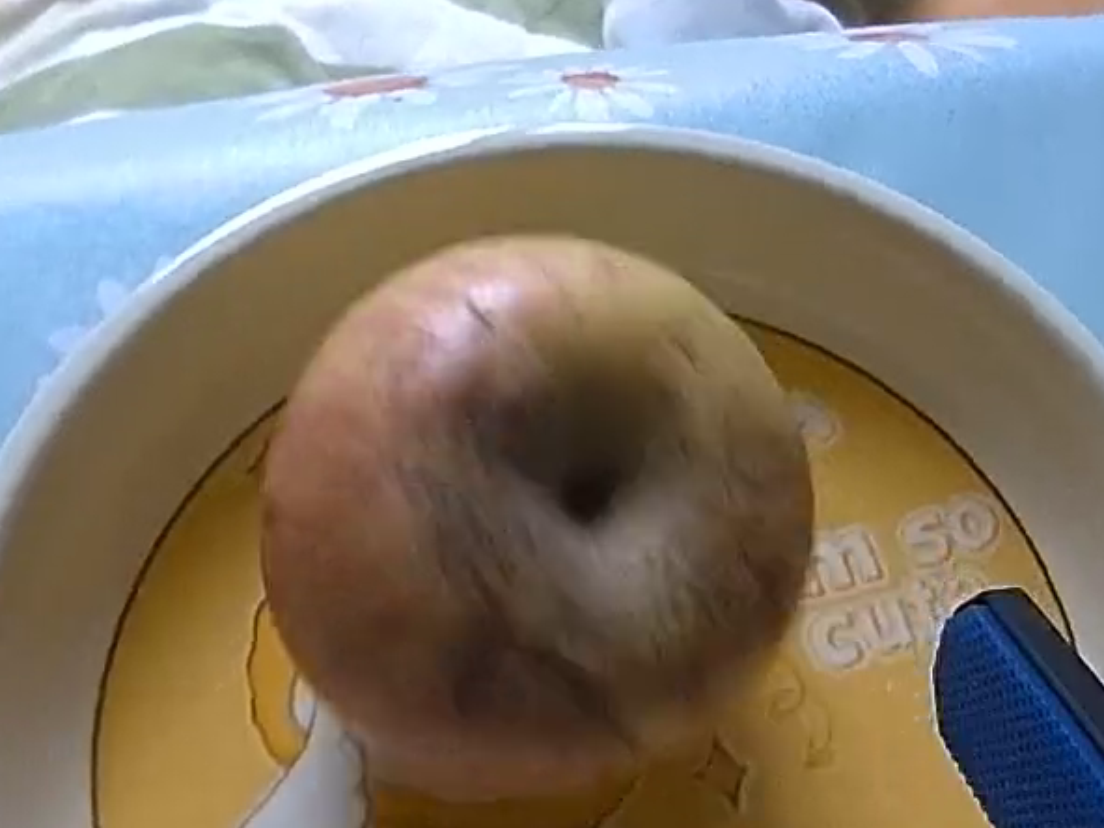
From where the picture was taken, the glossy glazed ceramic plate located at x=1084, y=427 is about 17 centimetres away.
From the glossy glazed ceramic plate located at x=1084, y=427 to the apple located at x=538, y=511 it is 11 centimetres.
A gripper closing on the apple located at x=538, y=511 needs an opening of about 7 centimetres.
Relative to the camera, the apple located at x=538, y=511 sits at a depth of 12 centimetres.
